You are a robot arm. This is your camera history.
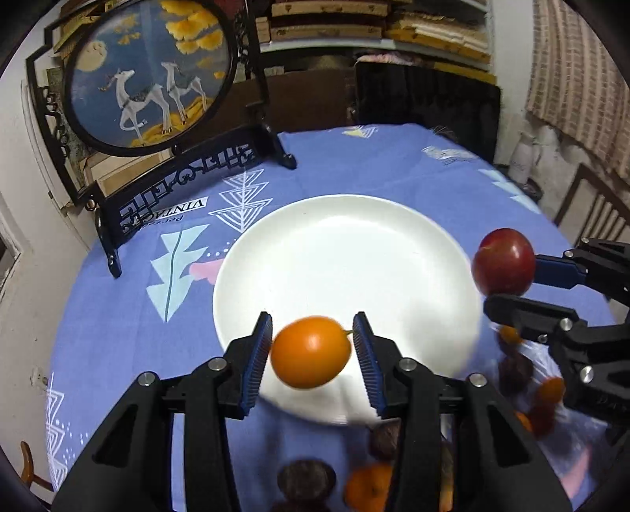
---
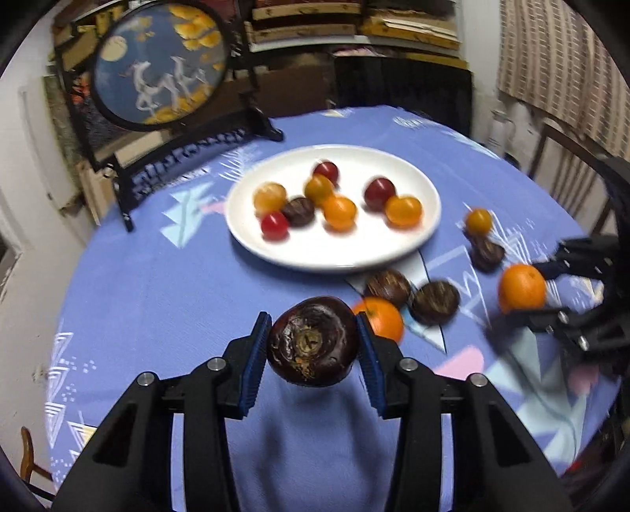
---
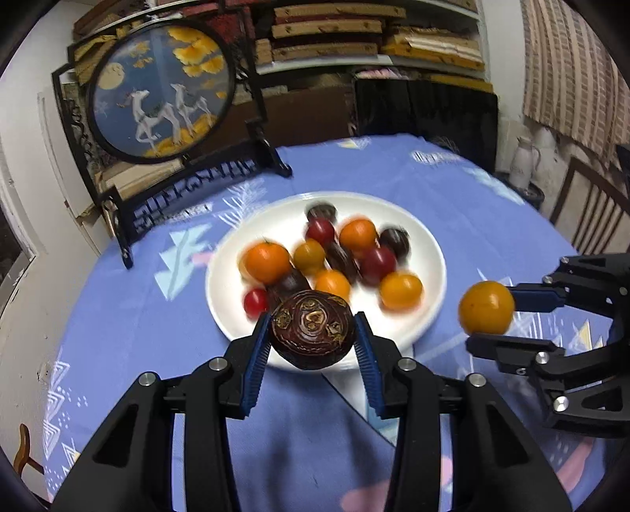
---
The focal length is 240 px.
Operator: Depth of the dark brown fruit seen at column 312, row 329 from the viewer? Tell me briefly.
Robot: I'd estimate 103 millimetres.
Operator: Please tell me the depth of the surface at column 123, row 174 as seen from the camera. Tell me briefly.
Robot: 970 millimetres, roughly.
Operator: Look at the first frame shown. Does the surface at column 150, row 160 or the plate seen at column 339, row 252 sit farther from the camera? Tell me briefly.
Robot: I think the surface at column 150, row 160.
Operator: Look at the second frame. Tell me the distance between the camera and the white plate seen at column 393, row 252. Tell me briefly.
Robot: I'd estimate 194 millimetres.
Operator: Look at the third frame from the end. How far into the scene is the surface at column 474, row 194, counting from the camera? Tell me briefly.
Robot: About 340 millimetres from the camera.
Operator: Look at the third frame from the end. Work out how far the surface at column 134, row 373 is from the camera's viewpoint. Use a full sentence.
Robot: The camera is 188 millimetres from the surface at column 134, row 373.
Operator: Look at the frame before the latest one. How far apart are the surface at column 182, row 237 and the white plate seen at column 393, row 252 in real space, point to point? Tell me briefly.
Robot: That's roughly 268 millimetres.
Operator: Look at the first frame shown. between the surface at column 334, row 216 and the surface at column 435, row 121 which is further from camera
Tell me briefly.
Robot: The surface at column 435, row 121, by depth.
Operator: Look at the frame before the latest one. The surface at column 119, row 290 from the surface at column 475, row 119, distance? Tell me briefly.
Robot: Roughly 1850 millimetres in a straight line.
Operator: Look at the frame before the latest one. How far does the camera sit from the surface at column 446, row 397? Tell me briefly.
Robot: I'd estimate 61 millimetres.
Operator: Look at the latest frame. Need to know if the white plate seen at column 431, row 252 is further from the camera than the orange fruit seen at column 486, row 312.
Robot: Yes.
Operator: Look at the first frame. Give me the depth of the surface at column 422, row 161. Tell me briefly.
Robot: Approximately 416 millimetres.
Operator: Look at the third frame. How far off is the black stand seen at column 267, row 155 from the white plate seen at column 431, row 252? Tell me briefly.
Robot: 406 millimetres or so.
